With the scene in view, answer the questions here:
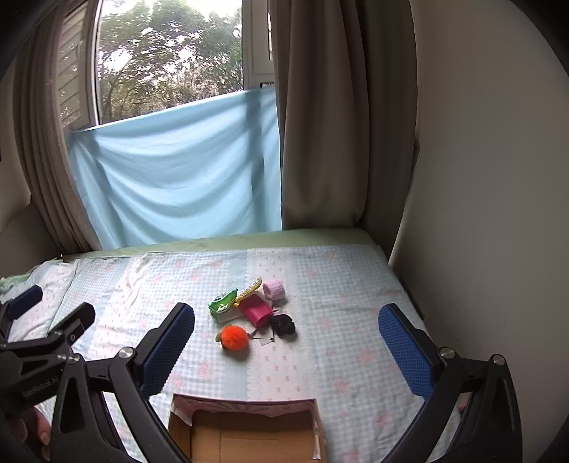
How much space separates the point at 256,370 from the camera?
1.635ft

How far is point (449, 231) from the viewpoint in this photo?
60.7 cm

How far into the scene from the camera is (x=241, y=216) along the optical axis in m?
1.159

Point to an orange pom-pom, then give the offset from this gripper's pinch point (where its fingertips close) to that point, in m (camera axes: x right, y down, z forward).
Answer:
(234, 337), offset (-0.133, 0.211, 0.392)

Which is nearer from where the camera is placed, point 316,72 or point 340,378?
point 340,378

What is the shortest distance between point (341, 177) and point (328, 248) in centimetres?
28.8

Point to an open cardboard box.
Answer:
[249,433]

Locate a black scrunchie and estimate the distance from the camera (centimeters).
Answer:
(283,324), 56.9 centimeters

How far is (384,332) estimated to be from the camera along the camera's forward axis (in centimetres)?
10.6

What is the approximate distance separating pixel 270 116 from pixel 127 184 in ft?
2.758

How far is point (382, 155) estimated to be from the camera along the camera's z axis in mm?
776

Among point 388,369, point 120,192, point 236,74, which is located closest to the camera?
point 388,369

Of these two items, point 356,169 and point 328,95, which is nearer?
point 328,95

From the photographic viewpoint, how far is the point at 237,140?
3.012 feet

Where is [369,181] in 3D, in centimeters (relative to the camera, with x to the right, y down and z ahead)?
(36.5, -26.5, 86.2)

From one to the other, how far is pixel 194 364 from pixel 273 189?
2.866 ft

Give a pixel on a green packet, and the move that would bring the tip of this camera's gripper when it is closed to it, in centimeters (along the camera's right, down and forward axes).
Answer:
(222, 302), offset (-18.4, 13.9, 48.3)

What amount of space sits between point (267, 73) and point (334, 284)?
3.041 feet

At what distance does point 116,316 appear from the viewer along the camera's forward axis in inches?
23.34

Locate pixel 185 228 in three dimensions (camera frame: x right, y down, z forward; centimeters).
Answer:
(-56.2, -8.3, 114.3)

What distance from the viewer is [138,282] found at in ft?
2.376

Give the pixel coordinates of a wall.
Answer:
(480,178)

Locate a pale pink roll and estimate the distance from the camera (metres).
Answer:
(275, 289), 0.657 metres
